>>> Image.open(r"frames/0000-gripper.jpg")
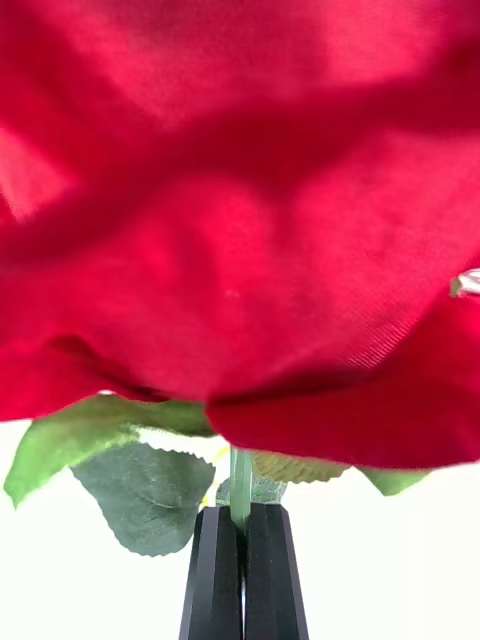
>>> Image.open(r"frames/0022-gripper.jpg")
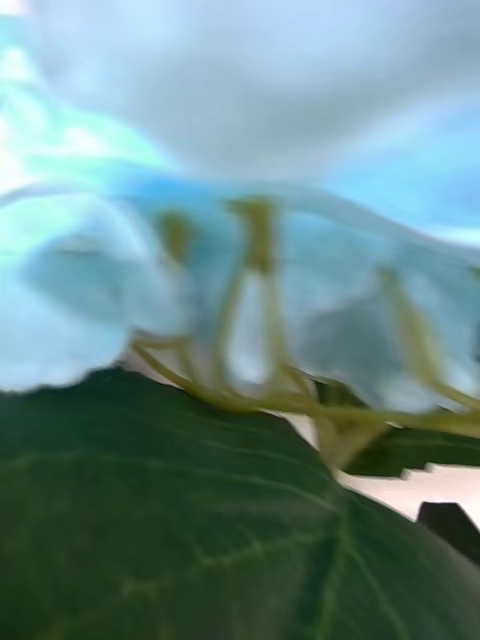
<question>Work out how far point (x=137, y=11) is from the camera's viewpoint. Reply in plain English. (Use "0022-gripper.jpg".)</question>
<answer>The camera is separated from point (x=137, y=11) by 4.7 in.</answer>
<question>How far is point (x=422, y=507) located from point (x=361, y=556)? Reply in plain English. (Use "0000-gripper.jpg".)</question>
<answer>The distance from point (x=422, y=507) to point (x=361, y=556) is 3.0 in.</answer>
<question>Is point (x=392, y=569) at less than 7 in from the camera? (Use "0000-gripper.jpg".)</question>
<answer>nope</answer>
